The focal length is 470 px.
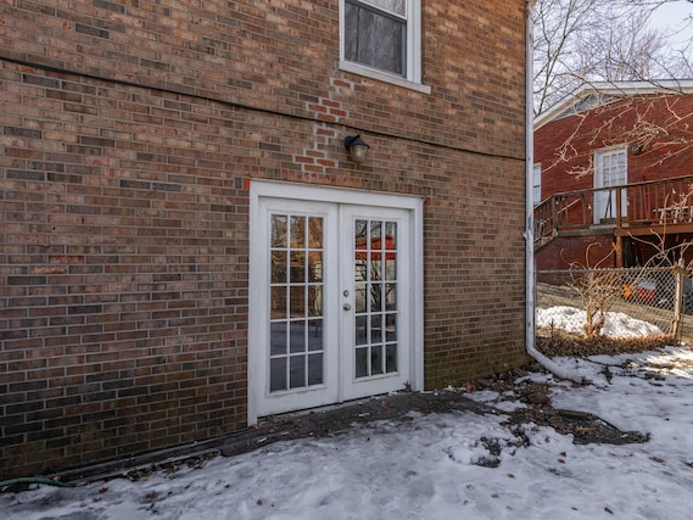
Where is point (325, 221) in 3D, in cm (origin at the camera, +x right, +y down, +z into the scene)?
(-20, -38, 461)

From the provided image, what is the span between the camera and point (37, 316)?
3.27 m

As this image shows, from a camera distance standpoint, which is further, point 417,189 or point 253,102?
point 417,189

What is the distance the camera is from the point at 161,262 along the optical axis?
12.1ft

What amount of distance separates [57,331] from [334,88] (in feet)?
10.2

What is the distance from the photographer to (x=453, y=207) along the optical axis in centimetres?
533

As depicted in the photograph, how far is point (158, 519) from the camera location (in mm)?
2715

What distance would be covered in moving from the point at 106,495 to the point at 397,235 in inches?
135

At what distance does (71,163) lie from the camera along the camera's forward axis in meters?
3.36

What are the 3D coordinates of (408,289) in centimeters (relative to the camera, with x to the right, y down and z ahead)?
(68, 32, 511)

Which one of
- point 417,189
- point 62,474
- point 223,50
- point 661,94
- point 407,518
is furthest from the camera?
point 661,94

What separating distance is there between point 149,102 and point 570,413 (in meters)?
4.56

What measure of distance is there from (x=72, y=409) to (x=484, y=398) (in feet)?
12.4

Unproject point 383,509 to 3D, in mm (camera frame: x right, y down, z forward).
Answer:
(221, 1504, 2826)

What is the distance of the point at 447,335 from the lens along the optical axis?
209 inches

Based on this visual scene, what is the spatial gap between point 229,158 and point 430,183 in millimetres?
2255

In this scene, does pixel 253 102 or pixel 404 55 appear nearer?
pixel 253 102

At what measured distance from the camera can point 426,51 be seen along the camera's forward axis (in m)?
5.11

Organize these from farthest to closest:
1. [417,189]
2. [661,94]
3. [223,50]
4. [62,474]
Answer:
[661,94], [417,189], [223,50], [62,474]

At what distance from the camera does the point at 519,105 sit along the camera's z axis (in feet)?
19.5

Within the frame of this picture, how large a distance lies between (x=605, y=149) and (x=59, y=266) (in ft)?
48.3

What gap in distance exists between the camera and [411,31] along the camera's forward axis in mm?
5136
